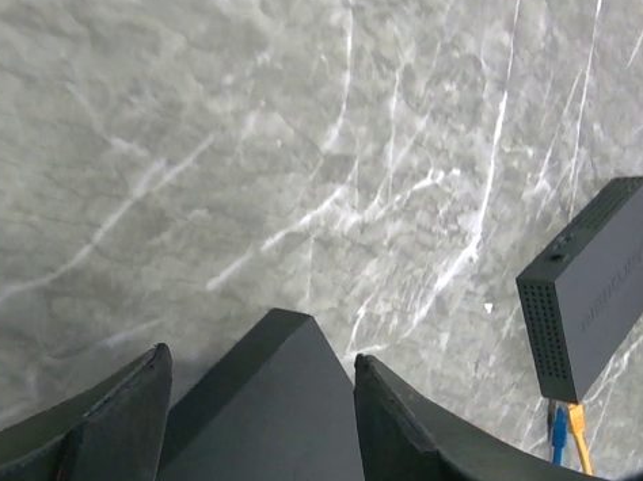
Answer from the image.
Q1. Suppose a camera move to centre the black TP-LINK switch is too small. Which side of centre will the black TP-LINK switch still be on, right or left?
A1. right

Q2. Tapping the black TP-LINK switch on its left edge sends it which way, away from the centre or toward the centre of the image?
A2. away from the centre

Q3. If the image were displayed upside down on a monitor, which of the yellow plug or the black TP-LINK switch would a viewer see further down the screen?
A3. the black TP-LINK switch

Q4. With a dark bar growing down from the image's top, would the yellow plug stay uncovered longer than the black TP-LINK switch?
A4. yes

